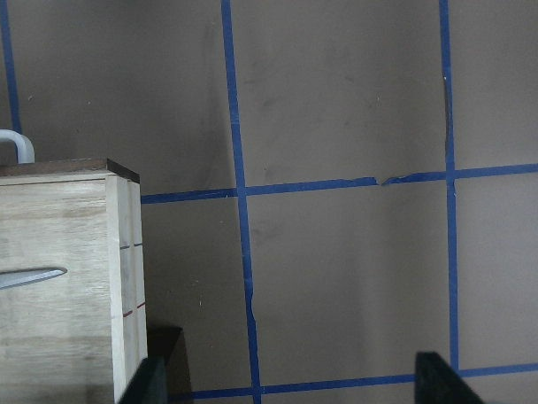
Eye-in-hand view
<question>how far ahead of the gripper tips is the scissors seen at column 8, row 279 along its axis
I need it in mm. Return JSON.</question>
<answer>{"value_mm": 195}</answer>
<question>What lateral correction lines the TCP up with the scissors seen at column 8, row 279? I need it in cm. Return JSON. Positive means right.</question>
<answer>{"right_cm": -23.1}</answer>
